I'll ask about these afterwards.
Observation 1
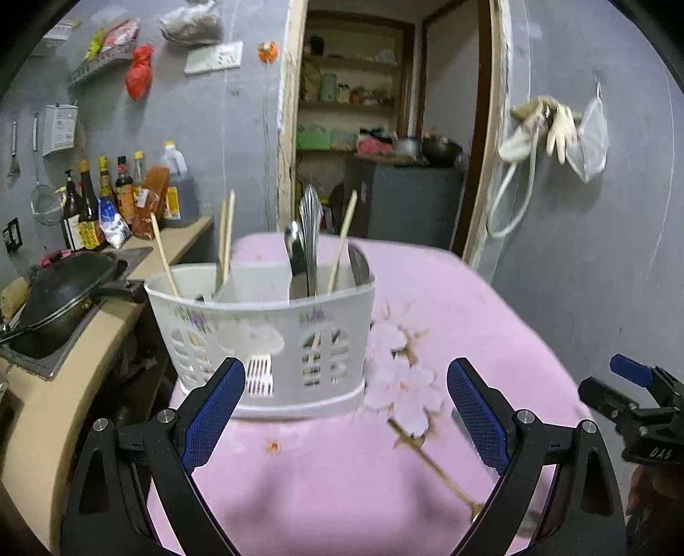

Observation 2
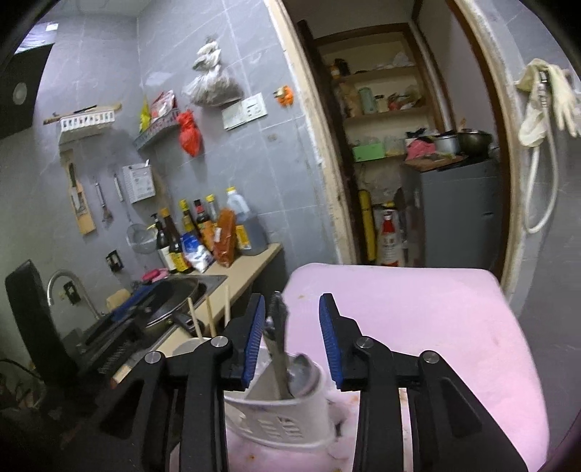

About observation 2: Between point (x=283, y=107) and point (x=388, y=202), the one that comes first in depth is point (x=283, y=107).
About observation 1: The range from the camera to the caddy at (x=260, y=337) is 17.1 cm.
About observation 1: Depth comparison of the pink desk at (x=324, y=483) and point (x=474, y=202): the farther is point (x=474, y=202).
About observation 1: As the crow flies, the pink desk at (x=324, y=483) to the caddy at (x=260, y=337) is 13.0 cm.
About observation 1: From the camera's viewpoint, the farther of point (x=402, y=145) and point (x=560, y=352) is point (x=402, y=145).
